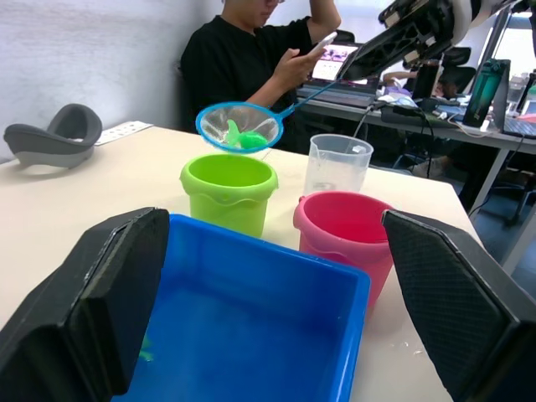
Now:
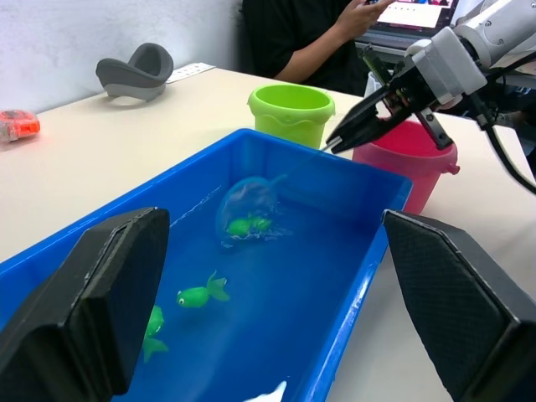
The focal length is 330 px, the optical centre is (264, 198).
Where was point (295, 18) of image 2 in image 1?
[234, 76]
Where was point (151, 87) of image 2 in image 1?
[73, 153]
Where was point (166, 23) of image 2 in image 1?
[95, 81]
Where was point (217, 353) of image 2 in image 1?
out of view
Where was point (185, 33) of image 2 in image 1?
[118, 91]
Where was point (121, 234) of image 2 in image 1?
on the gripper
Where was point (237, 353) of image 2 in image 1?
out of view
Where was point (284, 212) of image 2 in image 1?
[226, 312]
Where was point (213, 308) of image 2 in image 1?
out of view
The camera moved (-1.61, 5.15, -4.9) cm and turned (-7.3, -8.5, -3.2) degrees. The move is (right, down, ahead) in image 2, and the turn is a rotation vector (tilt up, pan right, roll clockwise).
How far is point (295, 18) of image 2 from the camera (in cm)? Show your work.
Same point in image 1: (234, 76)
Lens distortion: small
Corrected for the turn = (234, 76) rotated by (7.3, 8.5, 3.2) degrees = (291, 25)
Parallax in y = 25 − 18 = 7 px, too small to triangulate
Depth by eye ≈ 99.9 cm
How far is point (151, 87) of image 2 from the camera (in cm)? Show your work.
Same point in image 1: (73, 153)
Lens distortion: small
Corrected for the turn = (73, 153) rotated by (7.3, 8.5, 3.2) degrees = (133, 105)
Parallax in x = 133 − 151 = -18 px
Pixels from centre = 133 − 264 = -131 px
Depth = (focal length × move right − pixels from centre × move ahead) ÷ parallax = (330 × (-1.61) − (-131) × (-4.9)) ÷ (-18) = (-531.3 − 641.9) ÷ (-18) = -1173.2 ÷ (-18) = 65.2 cm
